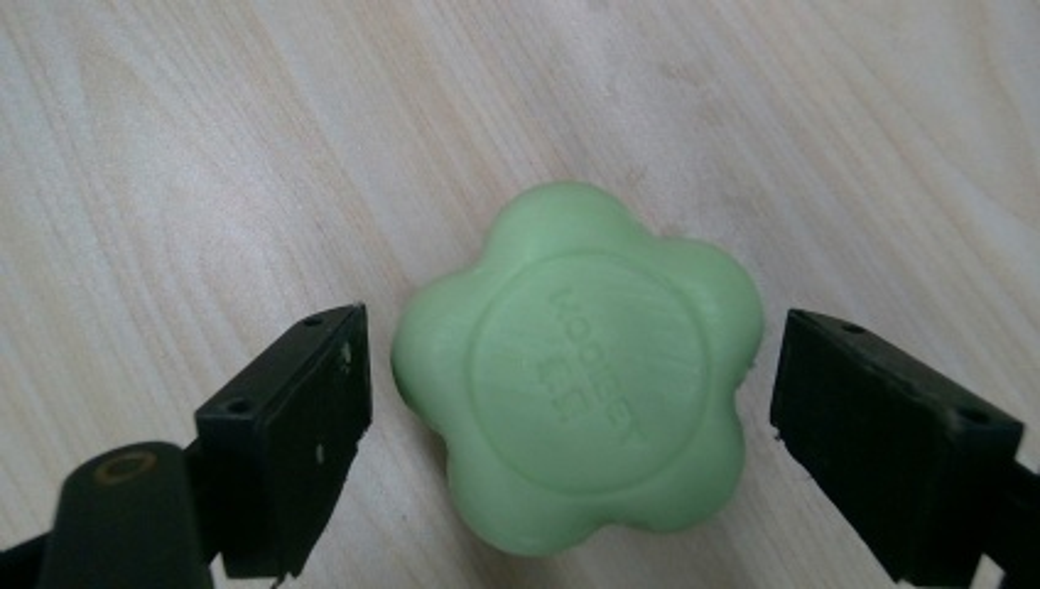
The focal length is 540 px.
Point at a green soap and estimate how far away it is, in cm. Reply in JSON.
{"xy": [575, 349], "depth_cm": 8.5}
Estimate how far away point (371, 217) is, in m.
0.121
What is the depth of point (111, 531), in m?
0.051
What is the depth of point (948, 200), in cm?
12.4
